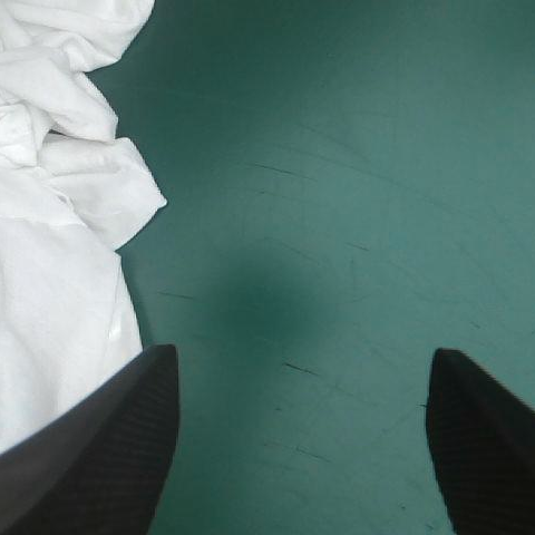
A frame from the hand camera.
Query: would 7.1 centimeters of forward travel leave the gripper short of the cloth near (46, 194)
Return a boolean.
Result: true
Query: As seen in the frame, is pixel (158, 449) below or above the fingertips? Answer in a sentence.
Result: In the frame, pixel (158, 449) is below the fingertips.
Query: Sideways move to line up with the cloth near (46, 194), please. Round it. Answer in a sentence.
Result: In the left-right direction, the cloth near (46, 194) is displaced from the claw by 0.13 meters to the left.
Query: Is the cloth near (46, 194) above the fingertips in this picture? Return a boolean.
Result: True.
